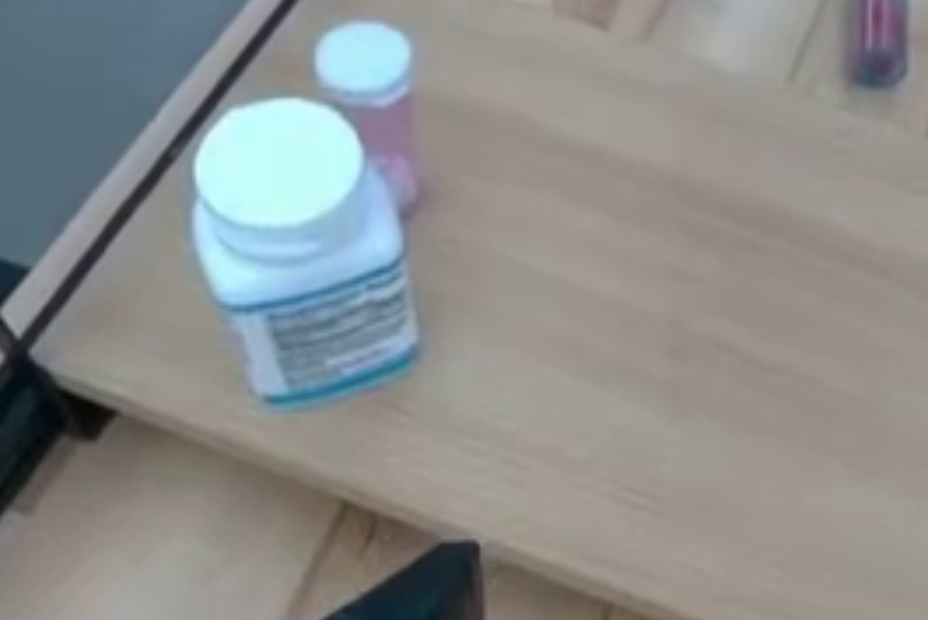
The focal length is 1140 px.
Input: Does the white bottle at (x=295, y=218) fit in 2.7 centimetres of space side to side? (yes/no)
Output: No
